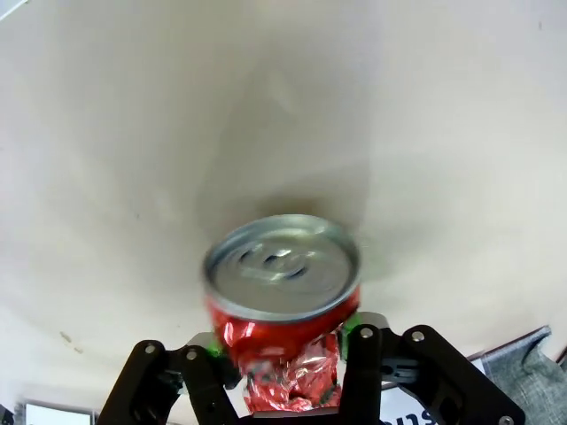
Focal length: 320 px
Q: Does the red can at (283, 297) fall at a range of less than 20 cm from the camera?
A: Yes
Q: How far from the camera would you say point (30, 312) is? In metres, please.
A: 0.157 m
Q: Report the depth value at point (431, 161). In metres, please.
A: 0.120 m
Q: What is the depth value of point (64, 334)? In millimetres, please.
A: 170 mm
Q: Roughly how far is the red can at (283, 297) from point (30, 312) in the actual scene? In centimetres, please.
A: 18.0 cm
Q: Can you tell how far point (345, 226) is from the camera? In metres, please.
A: 0.135 m
